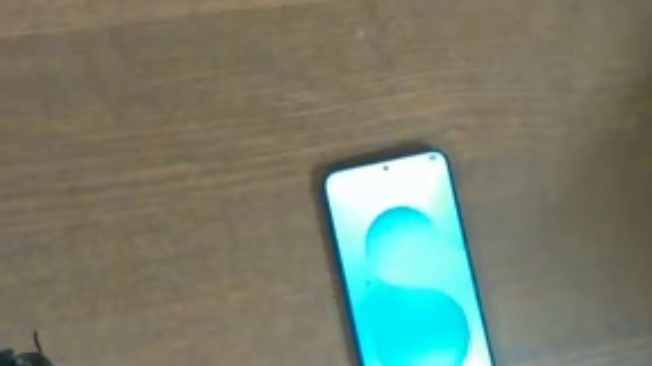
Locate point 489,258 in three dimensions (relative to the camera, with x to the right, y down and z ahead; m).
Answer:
(0.099, 0.045, 0.438)

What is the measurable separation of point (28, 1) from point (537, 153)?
0.303 m

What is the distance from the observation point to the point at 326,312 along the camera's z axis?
42.3cm

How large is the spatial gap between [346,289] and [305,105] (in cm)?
10.8

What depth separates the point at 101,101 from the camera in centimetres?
41.8

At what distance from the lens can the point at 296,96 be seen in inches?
16.96

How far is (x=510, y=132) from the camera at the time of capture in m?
0.446

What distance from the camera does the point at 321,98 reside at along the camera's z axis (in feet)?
1.420

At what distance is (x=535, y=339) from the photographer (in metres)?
0.437

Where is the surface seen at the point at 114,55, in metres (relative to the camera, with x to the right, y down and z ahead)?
(-0.114, -0.070, 0.420)

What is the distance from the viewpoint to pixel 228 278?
0.418 m

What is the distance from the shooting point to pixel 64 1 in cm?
42.0

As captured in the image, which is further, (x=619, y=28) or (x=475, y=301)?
(x=619, y=28)

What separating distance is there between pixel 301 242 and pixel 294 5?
5.42 inches

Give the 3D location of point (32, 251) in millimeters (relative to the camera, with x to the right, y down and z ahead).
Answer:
(-149, 34, 407)

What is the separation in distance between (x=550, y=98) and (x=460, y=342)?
0.161 meters

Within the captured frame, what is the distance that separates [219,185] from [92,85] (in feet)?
0.284

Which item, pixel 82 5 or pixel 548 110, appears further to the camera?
pixel 548 110

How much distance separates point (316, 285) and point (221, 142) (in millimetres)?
96

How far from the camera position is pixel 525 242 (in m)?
0.441
